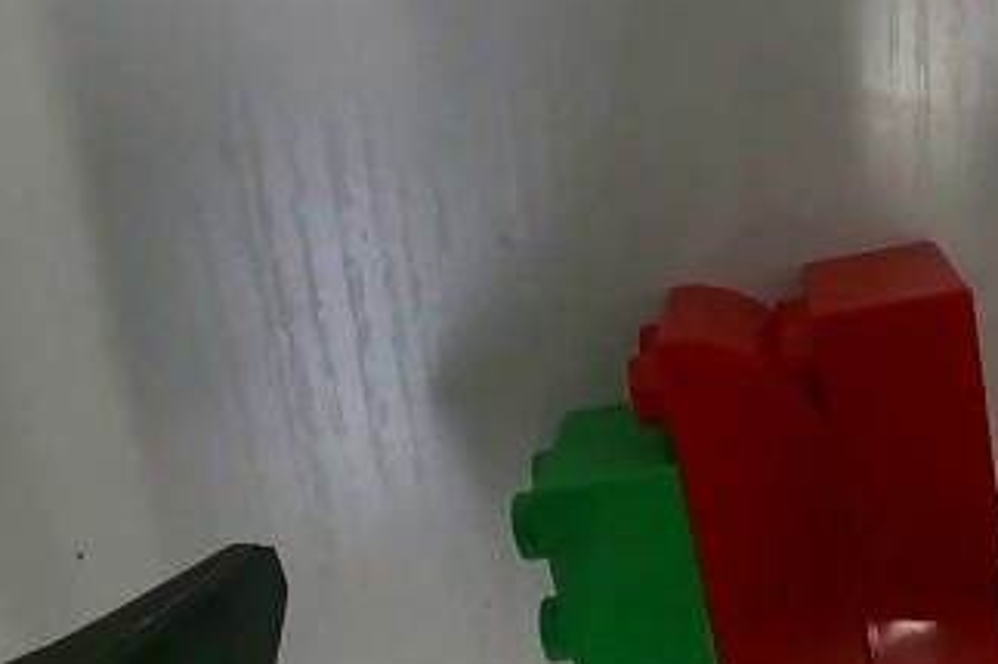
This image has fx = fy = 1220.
Which way should I push the red brick at (857,483) to get it farther from the green brick at (625,566): right or left, from the camera's view?
(1) left (2) right
(2)
In a horizontally flipped copy of this photo, which side would the red brick at (857,483) be on compared with the green brick at (625,566), right or left?
(1) left (2) right
(1)
